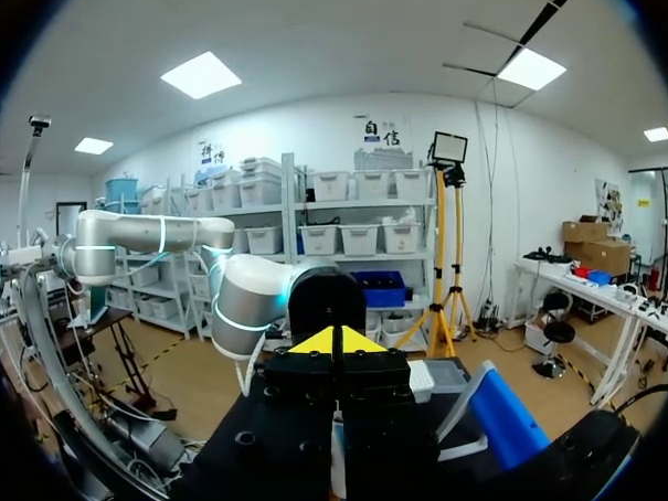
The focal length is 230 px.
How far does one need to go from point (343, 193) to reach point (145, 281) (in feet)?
8.959

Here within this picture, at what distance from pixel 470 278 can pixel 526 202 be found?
117.8 cm

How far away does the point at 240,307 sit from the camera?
30.9cm

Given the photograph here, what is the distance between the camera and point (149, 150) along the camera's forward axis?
2.548m

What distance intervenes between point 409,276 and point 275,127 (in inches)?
84.69

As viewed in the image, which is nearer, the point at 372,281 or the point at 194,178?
the point at 372,281

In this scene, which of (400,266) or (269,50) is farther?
(400,266)

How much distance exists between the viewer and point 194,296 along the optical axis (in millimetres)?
2076

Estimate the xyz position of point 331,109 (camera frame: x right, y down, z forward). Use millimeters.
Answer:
(-31, -1502, 2169)

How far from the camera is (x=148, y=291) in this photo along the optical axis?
7.225 feet

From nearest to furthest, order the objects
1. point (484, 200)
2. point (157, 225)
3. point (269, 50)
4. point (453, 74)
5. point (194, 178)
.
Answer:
point (157, 225), point (269, 50), point (453, 74), point (484, 200), point (194, 178)

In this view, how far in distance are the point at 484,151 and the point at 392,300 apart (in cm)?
192.3

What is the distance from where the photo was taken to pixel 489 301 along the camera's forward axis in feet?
6.988

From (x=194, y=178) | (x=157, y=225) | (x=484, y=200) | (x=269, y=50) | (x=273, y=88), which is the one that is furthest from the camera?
(x=194, y=178)

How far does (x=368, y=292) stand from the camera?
1734 mm

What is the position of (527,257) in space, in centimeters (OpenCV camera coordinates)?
(183.6, 8.3, 165.5)

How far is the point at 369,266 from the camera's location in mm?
2338

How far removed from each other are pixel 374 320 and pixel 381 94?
233.1 cm

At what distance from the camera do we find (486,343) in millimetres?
1810

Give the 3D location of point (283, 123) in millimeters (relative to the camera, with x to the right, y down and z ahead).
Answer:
(-567, -1399, 2252)

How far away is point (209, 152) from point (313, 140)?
134.1cm

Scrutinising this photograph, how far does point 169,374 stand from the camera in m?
1.485

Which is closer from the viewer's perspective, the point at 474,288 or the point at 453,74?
the point at 453,74
